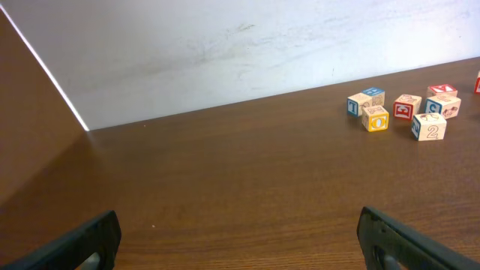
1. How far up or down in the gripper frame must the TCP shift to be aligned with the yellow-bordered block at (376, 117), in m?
0.070m down.
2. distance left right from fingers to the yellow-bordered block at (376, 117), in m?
0.214m right.
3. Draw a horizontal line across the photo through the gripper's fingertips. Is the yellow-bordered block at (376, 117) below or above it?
Above.
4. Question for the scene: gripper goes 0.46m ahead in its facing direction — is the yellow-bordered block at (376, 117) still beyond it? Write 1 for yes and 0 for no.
0
